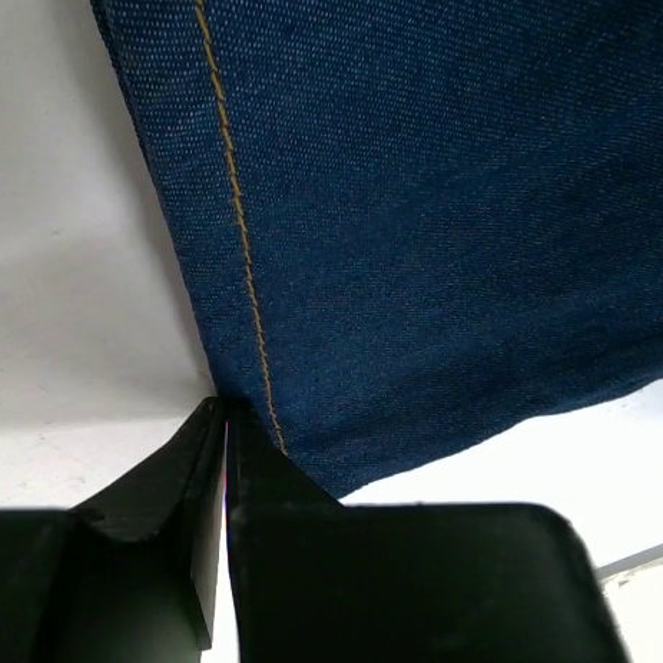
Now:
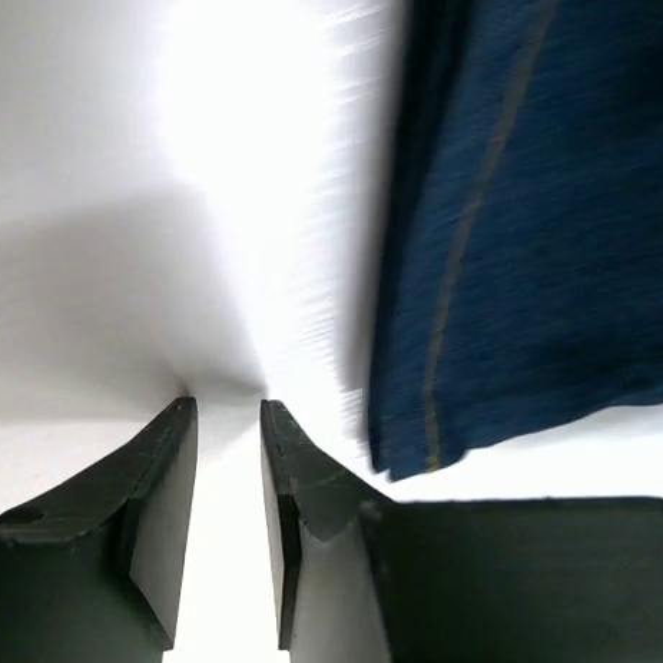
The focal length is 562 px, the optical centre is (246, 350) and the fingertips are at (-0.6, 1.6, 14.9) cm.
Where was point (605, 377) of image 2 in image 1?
[490, 400]
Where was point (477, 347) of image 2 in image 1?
[324, 381]
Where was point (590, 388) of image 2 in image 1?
[474, 413]
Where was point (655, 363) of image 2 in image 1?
[546, 379]
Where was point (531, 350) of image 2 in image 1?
[390, 382]
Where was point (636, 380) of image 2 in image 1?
[532, 399]
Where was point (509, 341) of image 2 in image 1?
[359, 377]
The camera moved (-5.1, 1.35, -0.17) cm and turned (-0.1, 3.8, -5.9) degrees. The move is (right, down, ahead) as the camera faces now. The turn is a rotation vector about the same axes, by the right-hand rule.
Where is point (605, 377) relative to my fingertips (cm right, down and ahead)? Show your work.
In image 1: (490, 400)
Lens distortion: small
With the camera's turn undone = (490, 400) rotated by (0.1, -3.8, 5.9) degrees = (441, 420)
Shift in x = 441 - 605 = -164 px
Pixels from centre = 441 - 246 = 195 px
Depth = (focal length * move right - pixels from centre * move ahead) / shift = (562 * (-5.1) - 195 * (-0.17)) / (-164) = (-2866.2 - (-33.15)) / (-164) = -2833.05 / (-164) = 17.3 cm
Right of the camera: about 11.2 cm
Down from the camera: about 0.8 cm
From the fingertips = (right, down, depth) - fingertips = (11.2, 0.8, 17.3) - (-0.6, 1.6, 14.9) = (11.8, -0.8, 2.4) cm
Between the fingers? no
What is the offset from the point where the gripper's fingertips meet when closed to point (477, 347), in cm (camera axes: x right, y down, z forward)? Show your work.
In image 1: (324, 381)
Lens distortion: small
With the camera's turn undone = (324, 381) rotated by (0.1, -3.8, 5.9) degrees = (283, 386)
Shift in x = 283 - 477 = -194 px
Pixels from centre = 283 - 246 = 37 px
Depth = (focal length * move right - pixels from centre * move ahead) / shift = (562 * (-5.1) - 37 * (-0.17)) / (-194) = (-2866.2 - (-6.29)) / (-194) = -2859.91 / (-194) = 14.7 cm
Right of the camera = (x - centre x) * depth / focal length = (477 - 246) * 14.7 / 562 = 6.0 cm
Down from the camera = (y - centre y) * depth / focal length = (347 - 350) * 14.7 / 562 = -0.1 cm
From the fingertips = (right, down, depth) - fingertips = (6.0, -0.1, 14.7) - (-0.6, 1.6, 14.9) = (6.6, -1.7, -0.2) cm
Between the fingers? no
